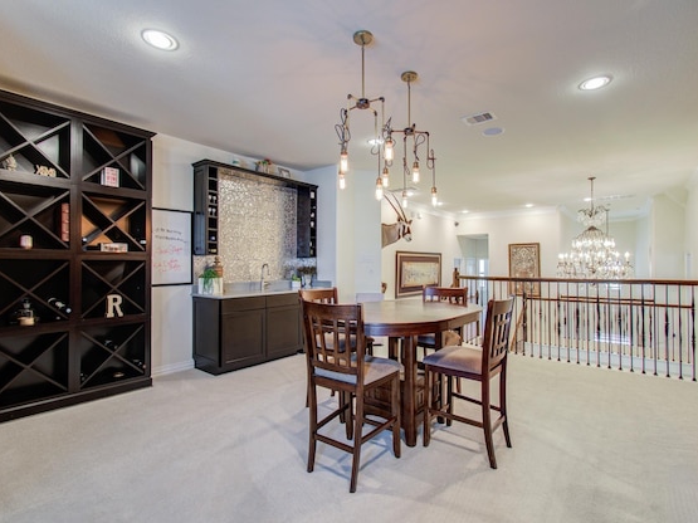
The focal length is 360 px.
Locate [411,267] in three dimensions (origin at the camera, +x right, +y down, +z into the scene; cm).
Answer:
(133, 12, 754)

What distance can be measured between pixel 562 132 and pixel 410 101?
1.82 metres

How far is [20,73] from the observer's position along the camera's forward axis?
264cm

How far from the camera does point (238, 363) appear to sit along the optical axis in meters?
4.01

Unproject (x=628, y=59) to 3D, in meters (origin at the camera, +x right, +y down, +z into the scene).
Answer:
(1.86, -1.34, 2.36)

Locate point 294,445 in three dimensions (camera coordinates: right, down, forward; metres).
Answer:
(-0.36, 1.22, 2.40)

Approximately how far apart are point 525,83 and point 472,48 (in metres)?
0.70

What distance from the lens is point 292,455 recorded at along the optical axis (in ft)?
7.47

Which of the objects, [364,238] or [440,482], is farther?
[364,238]

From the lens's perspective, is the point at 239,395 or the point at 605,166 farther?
the point at 605,166

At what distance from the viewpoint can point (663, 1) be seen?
1.84m

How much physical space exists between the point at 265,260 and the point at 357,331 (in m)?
3.12

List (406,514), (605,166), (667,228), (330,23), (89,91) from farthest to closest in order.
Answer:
(667,228)
(605,166)
(89,91)
(330,23)
(406,514)

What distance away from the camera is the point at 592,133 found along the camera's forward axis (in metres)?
3.69

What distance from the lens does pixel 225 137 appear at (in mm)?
3974

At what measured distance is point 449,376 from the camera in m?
2.55

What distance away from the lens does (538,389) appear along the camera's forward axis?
3429 millimetres

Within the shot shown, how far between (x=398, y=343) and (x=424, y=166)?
2951mm

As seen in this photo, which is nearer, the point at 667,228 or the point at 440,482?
the point at 440,482

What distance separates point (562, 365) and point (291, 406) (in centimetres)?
325

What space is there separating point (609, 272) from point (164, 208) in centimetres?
698

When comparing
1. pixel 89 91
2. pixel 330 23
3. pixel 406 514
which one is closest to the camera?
pixel 406 514

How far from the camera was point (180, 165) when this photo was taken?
13.5ft
